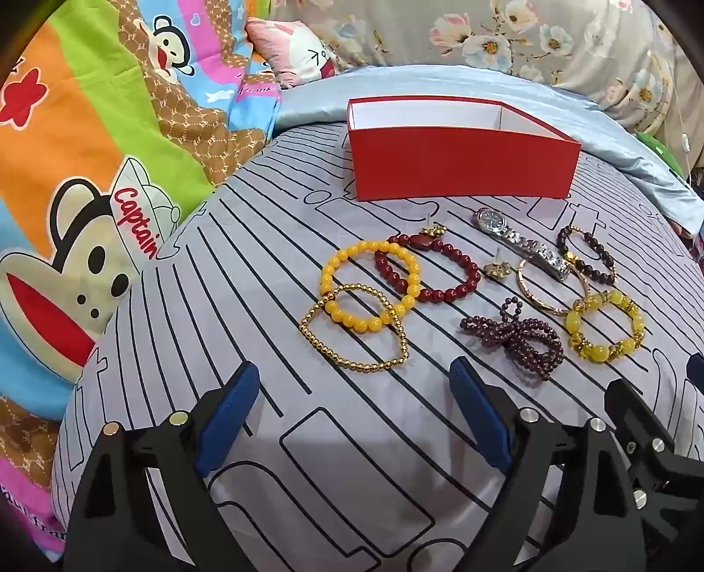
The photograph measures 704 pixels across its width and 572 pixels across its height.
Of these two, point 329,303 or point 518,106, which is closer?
point 329,303

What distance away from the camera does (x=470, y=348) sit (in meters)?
0.13

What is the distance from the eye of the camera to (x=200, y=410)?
7.5 cm

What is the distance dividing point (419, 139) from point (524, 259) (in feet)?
0.39

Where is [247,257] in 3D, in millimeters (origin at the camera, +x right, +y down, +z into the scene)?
(-81, -22, 198)

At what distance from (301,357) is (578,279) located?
19.9 cm

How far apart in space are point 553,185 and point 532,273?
12.6cm

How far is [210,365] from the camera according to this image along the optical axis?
0.457 feet

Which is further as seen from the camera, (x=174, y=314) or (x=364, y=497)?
(x=174, y=314)

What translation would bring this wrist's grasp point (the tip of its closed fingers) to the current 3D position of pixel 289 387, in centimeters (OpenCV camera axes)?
(-3.2, 1.7, -0.2)

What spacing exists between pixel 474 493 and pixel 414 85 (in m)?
0.76

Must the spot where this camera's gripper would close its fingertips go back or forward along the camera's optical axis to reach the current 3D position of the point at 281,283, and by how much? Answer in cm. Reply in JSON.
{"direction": "forward", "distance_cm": 4.6}

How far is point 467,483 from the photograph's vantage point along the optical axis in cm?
8.5

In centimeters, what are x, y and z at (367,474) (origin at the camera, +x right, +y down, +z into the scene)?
(0.7, 8.1, 9.6)

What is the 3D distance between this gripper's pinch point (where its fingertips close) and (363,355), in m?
0.008

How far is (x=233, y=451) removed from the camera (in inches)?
4.15

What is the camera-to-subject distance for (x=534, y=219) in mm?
193

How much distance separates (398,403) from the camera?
11.6cm

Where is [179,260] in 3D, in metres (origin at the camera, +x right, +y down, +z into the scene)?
(-0.156, -0.023, 0.208)

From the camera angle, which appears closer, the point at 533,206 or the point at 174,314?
the point at 174,314

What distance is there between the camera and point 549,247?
0.17 meters

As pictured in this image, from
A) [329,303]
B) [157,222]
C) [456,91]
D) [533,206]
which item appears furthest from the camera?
[456,91]

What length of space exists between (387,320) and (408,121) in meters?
0.31

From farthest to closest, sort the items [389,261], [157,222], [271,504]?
[157,222], [389,261], [271,504]

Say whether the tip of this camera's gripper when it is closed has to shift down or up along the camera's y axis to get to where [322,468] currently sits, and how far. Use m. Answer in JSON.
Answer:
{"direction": "down", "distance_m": 0.046}

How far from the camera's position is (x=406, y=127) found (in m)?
0.18
